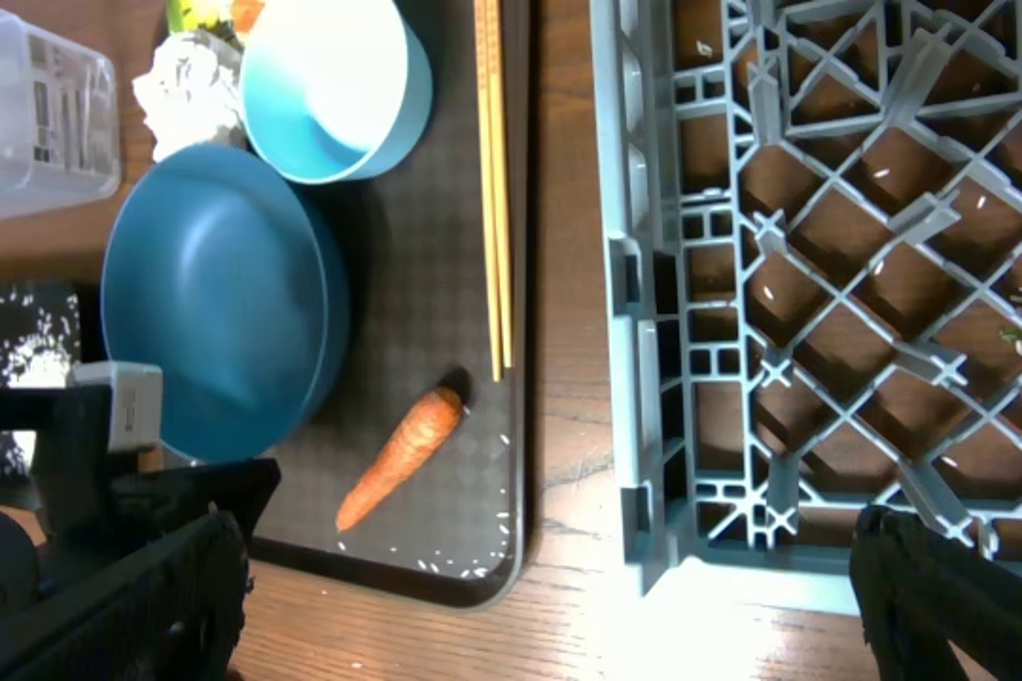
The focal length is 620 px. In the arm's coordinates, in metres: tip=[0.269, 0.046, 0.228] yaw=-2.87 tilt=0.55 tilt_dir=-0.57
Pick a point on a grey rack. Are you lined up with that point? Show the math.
Grey rack: pixel (720, 513)
Where the gripper would land: (714, 397)
Offset right in the picture ≈ 0.003 m
Offset up in the picture ≈ -0.059 m
Picture right, in the arm's axes = (cos(yaw), sin(yaw)) = (cos(-2.87), sin(-2.87)) = (-0.963, -0.268)
Picture up, in the arm's axes = (-sin(yaw), cos(yaw)) = (0.268, -0.963)
Move = offset right * picture right + offset up * picture up = 0.003 * (-0.963, -0.268) + (-0.059) * (0.268, -0.963) = (-0.019, 0.056) m
Goal = tip + move = (0.269, 0.046) + (-0.019, 0.056) = (0.250, 0.102) m
Distance to move = sqrt((-0.019)^2 + 0.056^2) = 0.059 m
Lined up (within 0.02 m)? 0.059 >= 0.02, so no
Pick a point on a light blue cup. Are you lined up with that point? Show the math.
Light blue cup: pixel (337, 72)
Where the gripper would land: (714, 397)
Offset right in the picture ≈ -0.234 m
Offset up in the picture ≈ 0.197 m
Picture right, in the arm's axes = (cos(yaw), sin(yaw)) = (cos(-2.87), sin(-2.87)) = (-0.963, -0.268)
Picture up, in the arm's axes = (-sin(yaw), cos(yaw)) = (0.268, -0.963)
Move = offset right * picture right + offset up * picture up = -0.234 * (-0.963, -0.268) + 0.197 * (0.268, -0.963) = (0.278, -0.127) m
Goal = tip + move = (0.269, 0.046) + (0.278, -0.127) = (0.547, -0.081) m
Distance to move = sqrt(0.278^2 + (-0.127)^2) = 0.306 m
Lined up (within 0.02 m)? 0.306 >= 0.02, so no
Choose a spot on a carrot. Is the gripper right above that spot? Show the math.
Carrot: pixel (424, 428)
Where the gripper would land: (714, 397)
Offset right in the picture ≈ -0.158 m
Offset up in the picture ≈ -0.023 m
Picture right, in the arm's axes = (cos(yaw), sin(yaw)) = (cos(-2.87), sin(-2.87)) = (-0.963, -0.268)
Picture up, in the arm's axes = (-sin(yaw), cos(yaw)) = (0.268, -0.963)
Move = offset right * picture right + offset up * picture up = -0.158 * (-0.963, -0.268) + (-0.023) * (0.268, -0.963) = (0.146, 0.064) m
Goal = tip + move = (0.269, 0.046) + (0.146, 0.064) = (0.415, 0.110) m
Distance to move = sqrt(0.146^2 + 0.064^2) = 0.159 m
Lined up (within 0.02 m)? 0.159 >= 0.02, so no
